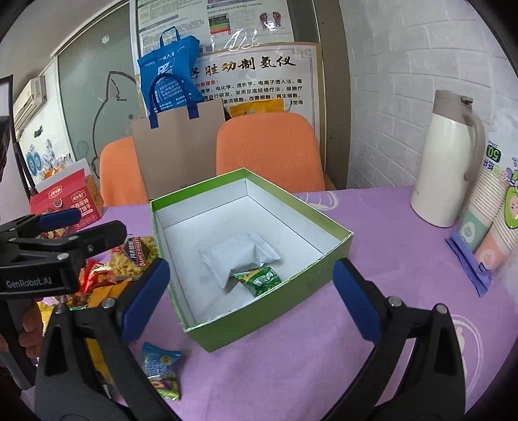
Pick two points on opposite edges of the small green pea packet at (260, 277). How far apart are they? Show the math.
True span ≈ 3.8 cm
Edge pixels: (244, 286), (274, 271)
Span in the image = √((274 − 244)² + (286 − 271)²) = 34 px
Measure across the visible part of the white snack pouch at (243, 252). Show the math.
True span ≈ 9.1 cm
Edge pixels: (209, 270), (266, 241)
Span in the image = √((266 − 209)² + (270 − 241)²) = 64 px
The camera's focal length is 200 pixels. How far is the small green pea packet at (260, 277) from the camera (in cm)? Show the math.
Depth = focal length × true span ÷ span in the image = 200 × 3.8 ÷ 34 = 22.4 cm
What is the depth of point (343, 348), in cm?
15.1
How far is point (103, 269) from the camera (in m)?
0.225
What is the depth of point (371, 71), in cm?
51.6
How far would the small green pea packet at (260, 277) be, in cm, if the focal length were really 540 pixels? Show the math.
Depth = focal length × true span ÷ span in the image = 540 × 3.8 ÷ 34 = 60.4 cm
